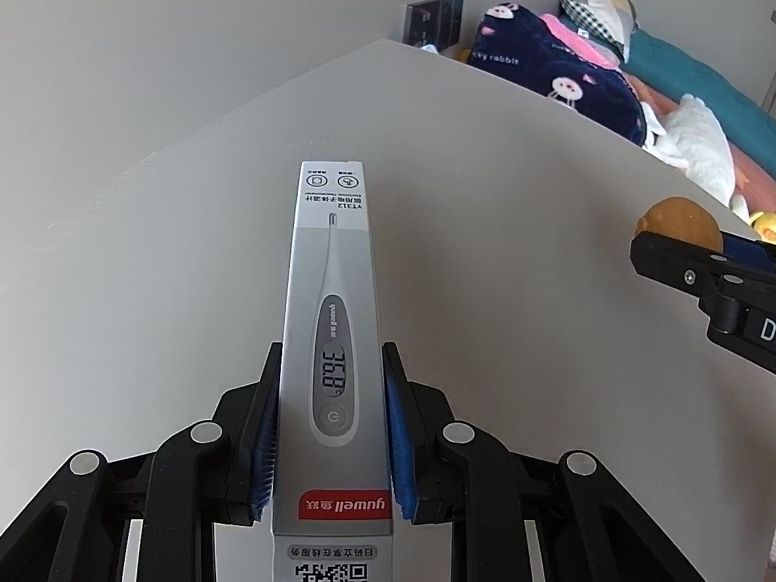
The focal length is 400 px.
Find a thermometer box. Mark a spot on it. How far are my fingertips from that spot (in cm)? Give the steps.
Where the fingertips would meet: pixel (335, 373), depth ≈ 13.1 cm
Thermometer box: pixel (332, 498), depth ≈ 7.7 cm
Forward = object depth − fingertip depth = 7.7 − 13.1 = -5.4 cm
Right of the fingertips ≈ -0.1 cm
Down from the fingertips ≈ 1.5 cm
Total distance = √(forward² + right² + down²) = √((-5.4)² + (-0.1)² + 1.5²) = 5.6 cm
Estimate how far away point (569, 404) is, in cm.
15.2
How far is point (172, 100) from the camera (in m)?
0.247
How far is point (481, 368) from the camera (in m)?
0.164
